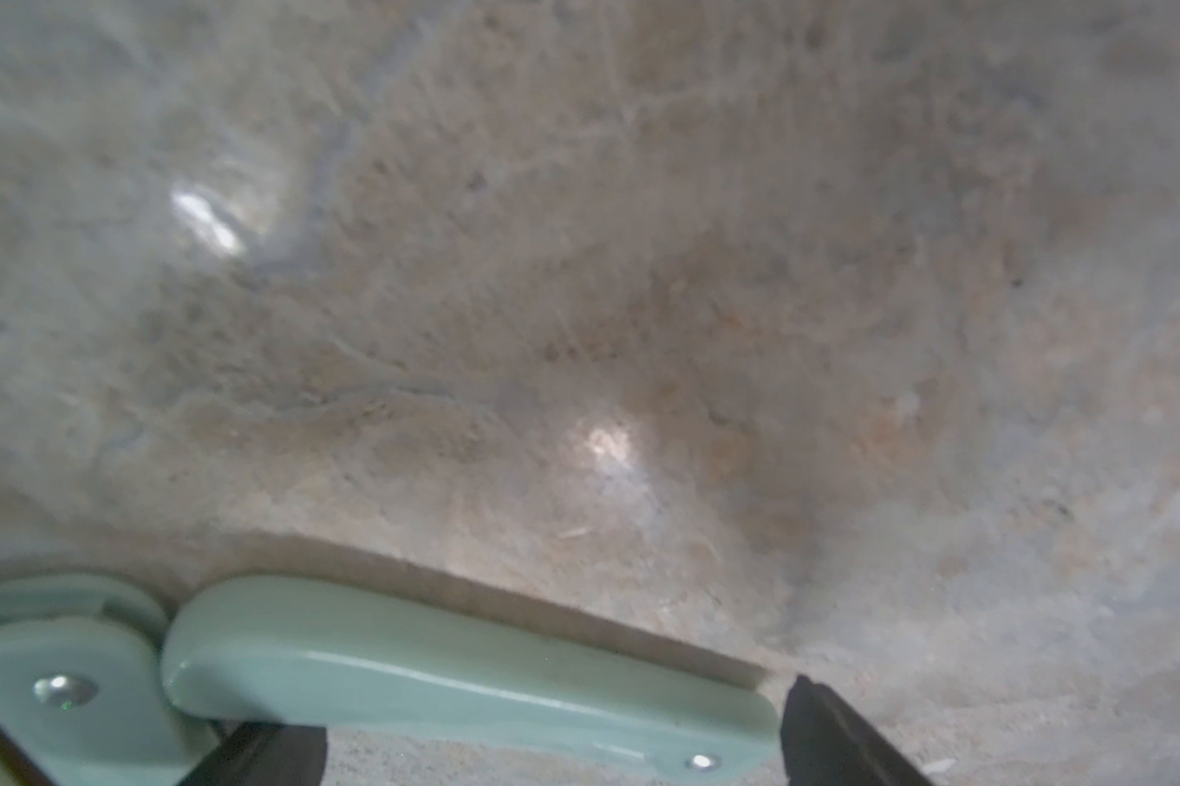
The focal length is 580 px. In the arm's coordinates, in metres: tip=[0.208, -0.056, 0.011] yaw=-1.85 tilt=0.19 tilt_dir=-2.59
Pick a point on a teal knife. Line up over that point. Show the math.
Teal knife: pixel (468, 674)
Where the gripper would land: (560, 701)
Offset right in the image: about -0.013 m
Offset up in the image: about 0.021 m
Image right, in the arm's axes = (cos(yaw), sin(yaw)) = (cos(-1.85), sin(-1.85)) = (-0.276, -0.961)
Image up, in the arm's axes = (-sin(yaw), cos(yaw)) = (0.961, -0.276)
Move = offset right * image right + offset up * image up = -0.013 * (-0.276, -0.961) + 0.021 * (0.961, -0.276) = (0.024, 0.007) m
Target = tip + move = (0.208, -0.056) + (0.024, 0.007) = (0.232, -0.049) m
Distance to move = sqrt(0.024^2 + 0.007^2) = 0.025 m
Already lined up (within 0.02 m)? 0.025 >= 0.02, so no
